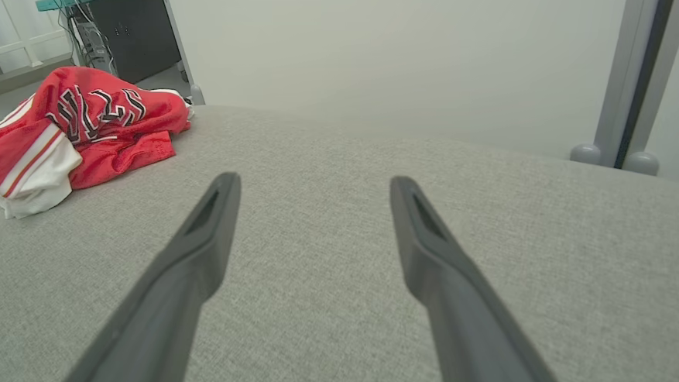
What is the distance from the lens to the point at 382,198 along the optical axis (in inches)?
12.03

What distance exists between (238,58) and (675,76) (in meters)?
0.815

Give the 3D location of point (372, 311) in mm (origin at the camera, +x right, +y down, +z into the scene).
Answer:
(17, 67, 217)

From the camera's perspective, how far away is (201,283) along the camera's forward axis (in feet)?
0.253

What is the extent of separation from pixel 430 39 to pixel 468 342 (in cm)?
63.1

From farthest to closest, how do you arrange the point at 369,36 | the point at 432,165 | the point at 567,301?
the point at 369,36 → the point at 432,165 → the point at 567,301

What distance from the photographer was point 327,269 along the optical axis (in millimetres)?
246

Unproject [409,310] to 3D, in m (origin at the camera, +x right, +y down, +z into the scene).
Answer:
(0.038, 0.065, 0.215)

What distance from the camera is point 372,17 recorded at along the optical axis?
653mm

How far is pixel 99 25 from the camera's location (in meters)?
1.671

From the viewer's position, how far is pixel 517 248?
247 millimetres

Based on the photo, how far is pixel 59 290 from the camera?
0.856 feet

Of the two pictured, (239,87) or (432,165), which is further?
(239,87)

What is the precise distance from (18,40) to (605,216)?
3.072 metres

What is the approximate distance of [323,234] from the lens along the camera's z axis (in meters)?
0.275

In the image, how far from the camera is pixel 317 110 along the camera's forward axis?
84.3 cm

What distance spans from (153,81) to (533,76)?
1.909 meters

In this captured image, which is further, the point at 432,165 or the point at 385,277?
the point at 432,165

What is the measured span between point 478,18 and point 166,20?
6.471 feet

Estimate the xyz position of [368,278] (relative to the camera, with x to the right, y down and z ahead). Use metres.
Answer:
(0.017, 0.053, 0.236)

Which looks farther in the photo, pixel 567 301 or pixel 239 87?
pixel 239 87

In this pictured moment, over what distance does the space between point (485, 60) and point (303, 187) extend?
420 mm

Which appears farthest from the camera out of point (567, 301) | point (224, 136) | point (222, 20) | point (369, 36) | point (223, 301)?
point (222, 20)
